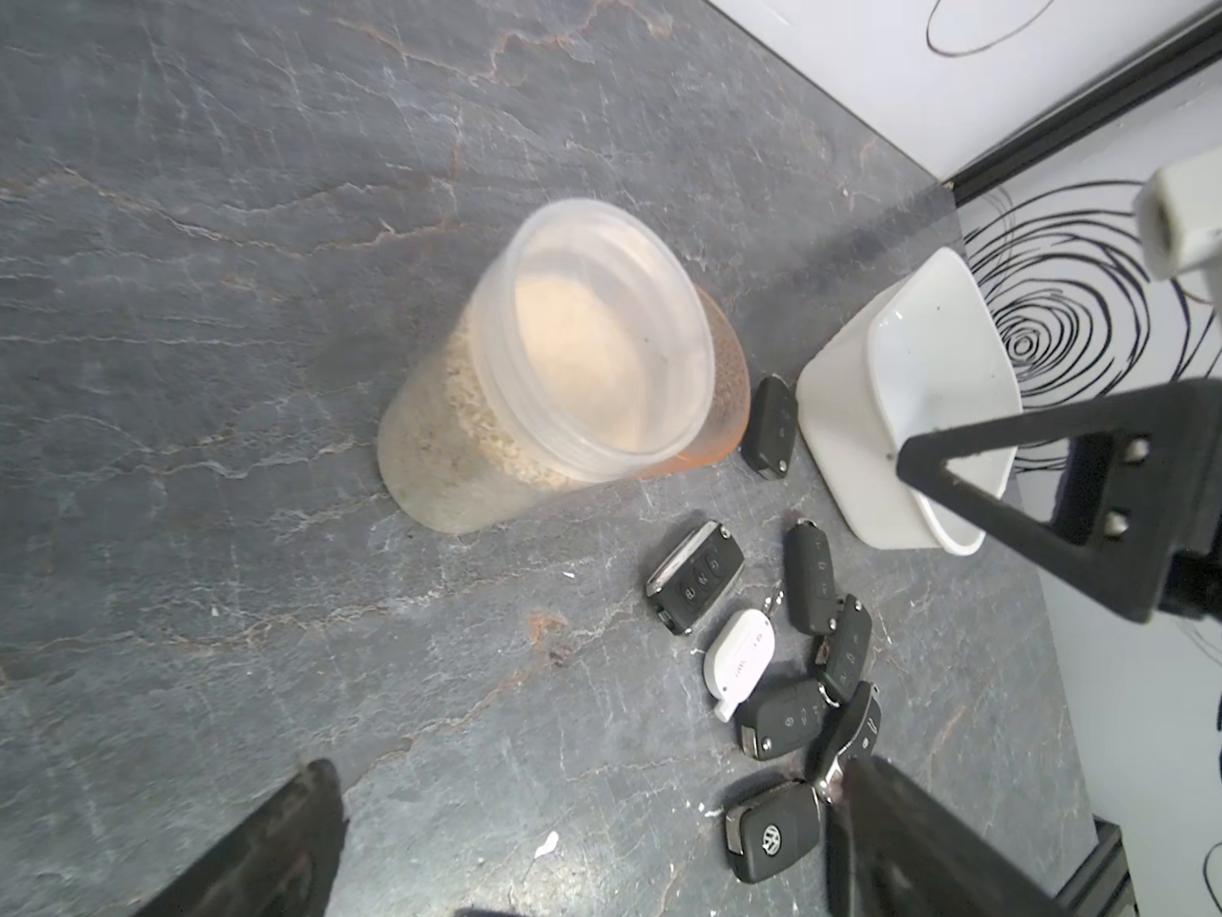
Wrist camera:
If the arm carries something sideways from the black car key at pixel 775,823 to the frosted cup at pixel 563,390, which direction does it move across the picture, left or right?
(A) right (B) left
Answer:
B
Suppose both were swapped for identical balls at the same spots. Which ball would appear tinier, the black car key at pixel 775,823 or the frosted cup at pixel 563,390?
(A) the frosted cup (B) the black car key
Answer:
B
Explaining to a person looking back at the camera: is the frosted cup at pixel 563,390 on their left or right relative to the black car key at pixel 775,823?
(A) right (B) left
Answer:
A
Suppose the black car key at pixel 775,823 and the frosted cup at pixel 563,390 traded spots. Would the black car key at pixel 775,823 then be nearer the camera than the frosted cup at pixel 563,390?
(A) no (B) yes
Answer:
B
